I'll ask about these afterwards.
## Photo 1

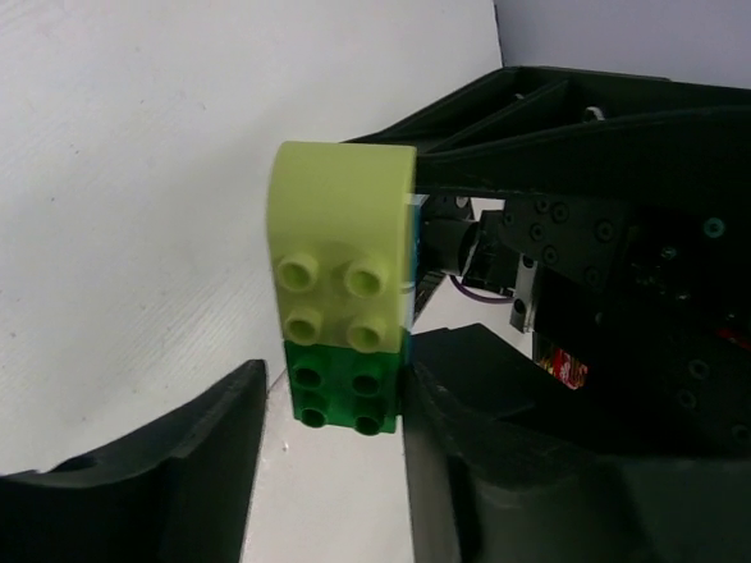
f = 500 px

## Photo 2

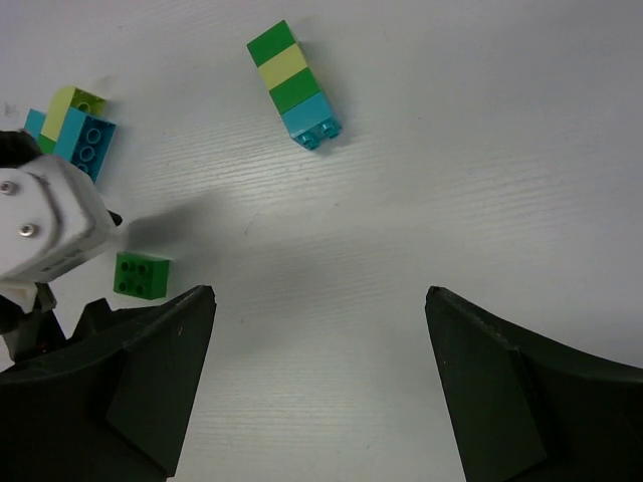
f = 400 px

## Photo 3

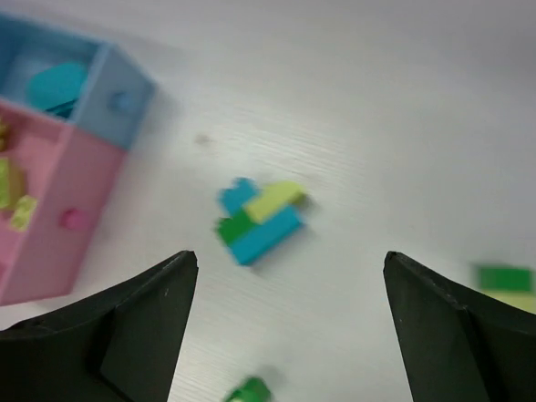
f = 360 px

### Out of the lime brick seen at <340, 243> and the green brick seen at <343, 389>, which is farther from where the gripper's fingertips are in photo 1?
the lime brick

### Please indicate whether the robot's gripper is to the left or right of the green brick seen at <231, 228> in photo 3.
right

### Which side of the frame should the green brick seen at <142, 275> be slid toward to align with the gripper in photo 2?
right

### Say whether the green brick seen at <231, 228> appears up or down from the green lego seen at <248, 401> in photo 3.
up

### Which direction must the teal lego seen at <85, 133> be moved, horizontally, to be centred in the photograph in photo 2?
right

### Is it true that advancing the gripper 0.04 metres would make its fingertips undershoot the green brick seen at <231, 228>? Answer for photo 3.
yes

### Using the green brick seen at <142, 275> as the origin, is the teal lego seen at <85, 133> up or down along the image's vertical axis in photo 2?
up

